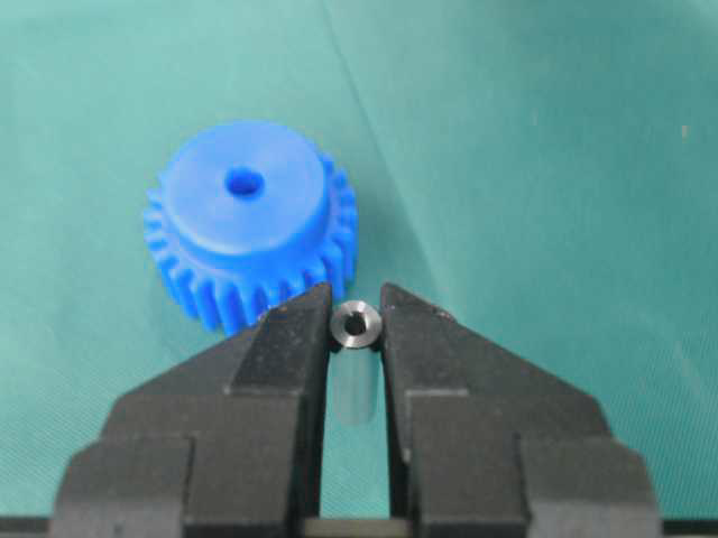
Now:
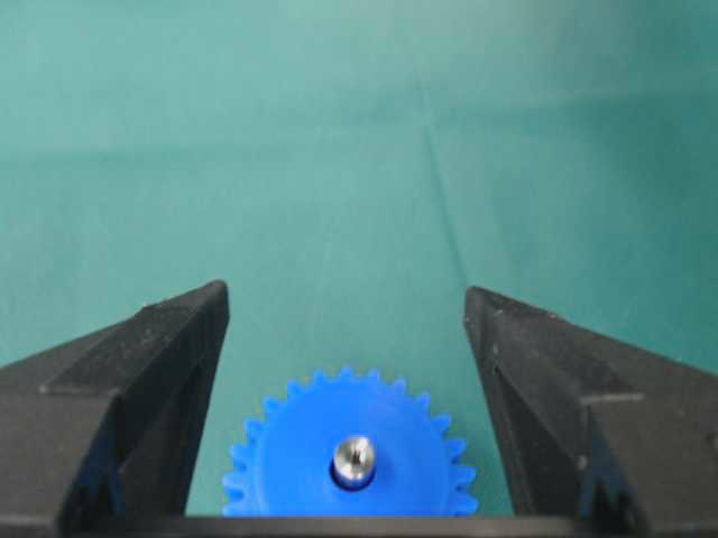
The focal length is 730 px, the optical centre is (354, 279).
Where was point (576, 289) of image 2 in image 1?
[448, 82]
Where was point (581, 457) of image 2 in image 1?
on the gripper
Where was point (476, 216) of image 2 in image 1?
[360, 36]
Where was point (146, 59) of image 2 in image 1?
out of view
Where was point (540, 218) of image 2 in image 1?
[416, 32]
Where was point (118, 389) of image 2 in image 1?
on the gripper
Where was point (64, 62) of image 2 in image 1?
out of view
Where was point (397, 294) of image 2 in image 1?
[294, 99]
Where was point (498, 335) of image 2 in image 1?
on the gripper
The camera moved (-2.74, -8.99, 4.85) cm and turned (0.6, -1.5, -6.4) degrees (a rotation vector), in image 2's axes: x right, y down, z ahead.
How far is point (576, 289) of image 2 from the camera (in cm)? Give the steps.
In image 1: (448, 82)
Lens distortion: small
With the camera's turn undone = (448, 82) rotated by (-0.6, 1.5, 6.4) degrees = (488, 102)
Parallax in y = 102 - 289 = -187 px
Pixels from centre = 102 - 279 = -177 px
Depth = (focal length · move down - pixels from centre · move ahead) / parallax = (730 · (-8.99) - (-177) · 4.85) / (-187) = (-6562.7 - (-858.45)) / (-187) = -5704.25 / (-187) = 30.5 cm
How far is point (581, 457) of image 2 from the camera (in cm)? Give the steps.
In image 1: it moves with the camera, so can't triangulate
Estimated depth ≈ 9.8 cm
